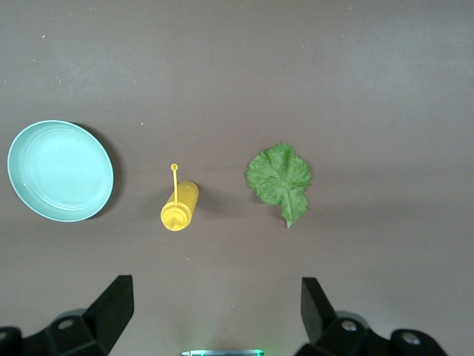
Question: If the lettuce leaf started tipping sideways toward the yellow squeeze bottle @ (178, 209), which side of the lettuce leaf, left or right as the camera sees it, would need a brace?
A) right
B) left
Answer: B

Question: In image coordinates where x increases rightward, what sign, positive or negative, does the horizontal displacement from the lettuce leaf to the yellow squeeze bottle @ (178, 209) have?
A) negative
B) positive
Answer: A

